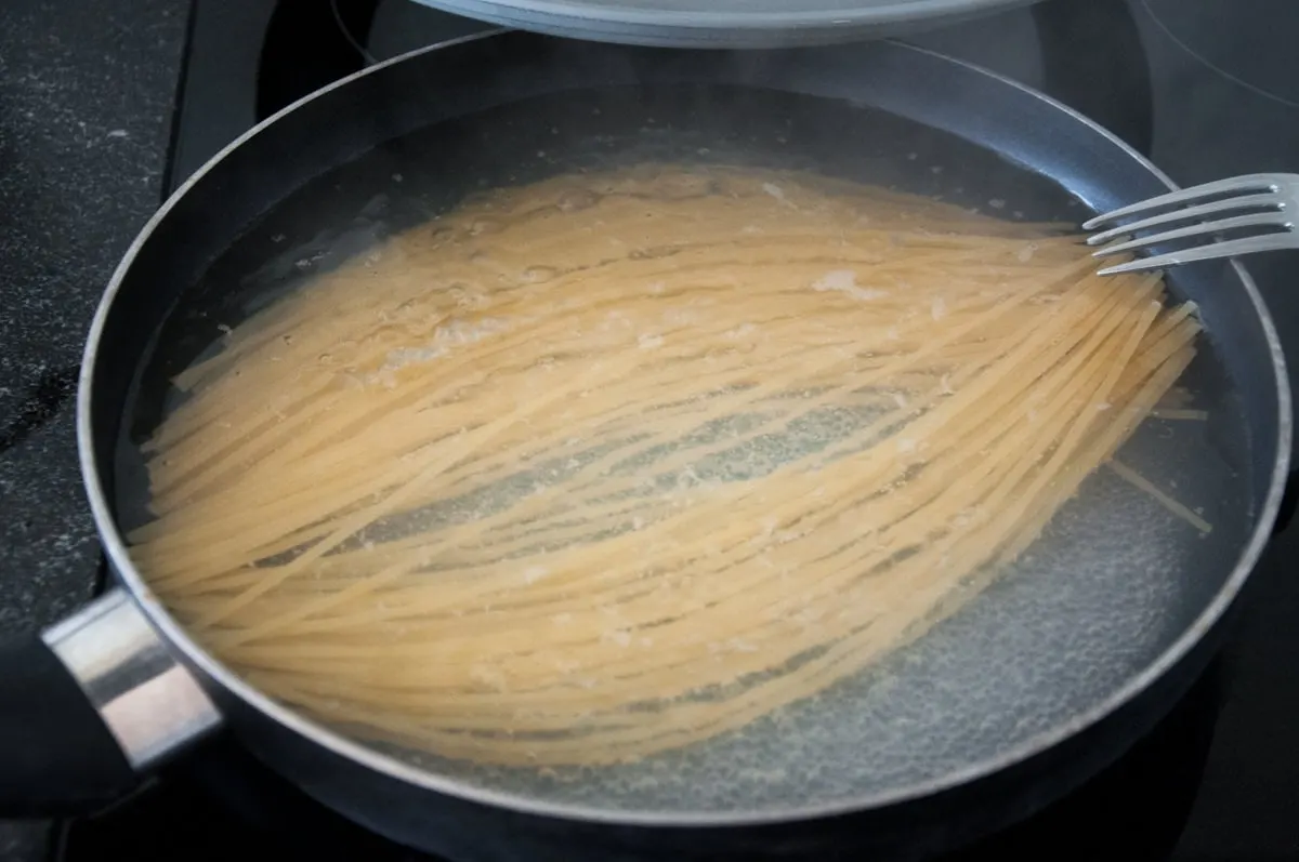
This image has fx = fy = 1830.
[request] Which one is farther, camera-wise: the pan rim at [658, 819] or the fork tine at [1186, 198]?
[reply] That's the fork tine.
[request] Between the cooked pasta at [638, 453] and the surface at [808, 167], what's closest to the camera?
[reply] The cooked pasta at [638, 453] is closer.
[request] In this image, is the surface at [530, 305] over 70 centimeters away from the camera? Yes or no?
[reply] no
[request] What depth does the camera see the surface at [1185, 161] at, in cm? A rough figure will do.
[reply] Approximately 55 centimeters.
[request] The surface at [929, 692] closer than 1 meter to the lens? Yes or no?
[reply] yes
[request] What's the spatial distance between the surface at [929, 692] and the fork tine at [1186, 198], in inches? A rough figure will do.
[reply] Around 6 inches.
